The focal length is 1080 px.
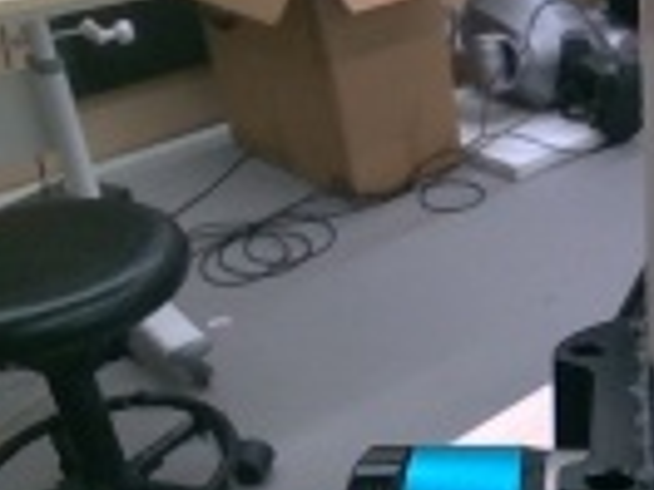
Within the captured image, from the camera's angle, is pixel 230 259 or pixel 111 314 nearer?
pixel 111 314

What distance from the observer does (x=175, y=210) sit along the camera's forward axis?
8.084ft

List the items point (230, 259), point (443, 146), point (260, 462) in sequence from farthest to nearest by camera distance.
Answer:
point (443, 146), point (230, 259), point (260, 462)

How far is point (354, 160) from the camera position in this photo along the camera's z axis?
233.0cm

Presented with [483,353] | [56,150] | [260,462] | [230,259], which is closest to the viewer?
[260,462]

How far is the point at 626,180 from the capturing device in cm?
229.7

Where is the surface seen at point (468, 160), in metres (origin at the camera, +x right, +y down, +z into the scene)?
(0.320, -0.191, 2.468)

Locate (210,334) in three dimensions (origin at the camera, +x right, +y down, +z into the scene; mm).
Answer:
(-191, 158, 1969)

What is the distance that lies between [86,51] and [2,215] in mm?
1344

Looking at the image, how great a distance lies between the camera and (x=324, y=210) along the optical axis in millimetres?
2366

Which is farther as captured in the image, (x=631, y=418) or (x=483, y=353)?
(x=483, y=353)

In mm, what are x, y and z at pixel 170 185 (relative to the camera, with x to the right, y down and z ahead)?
(-326, -125, 2579)

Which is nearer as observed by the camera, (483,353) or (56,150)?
(483,353)

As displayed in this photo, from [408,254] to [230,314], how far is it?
357mm

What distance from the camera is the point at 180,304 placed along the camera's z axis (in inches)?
82.00

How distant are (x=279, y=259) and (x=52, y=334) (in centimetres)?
102.7

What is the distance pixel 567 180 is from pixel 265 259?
66.9 cm

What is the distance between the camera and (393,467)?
0.08 m

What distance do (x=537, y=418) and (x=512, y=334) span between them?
1.27 meters

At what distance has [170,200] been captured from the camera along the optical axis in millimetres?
2504

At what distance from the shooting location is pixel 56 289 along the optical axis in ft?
3.95

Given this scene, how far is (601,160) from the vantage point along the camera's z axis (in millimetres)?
2404

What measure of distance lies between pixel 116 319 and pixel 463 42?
1574 mm
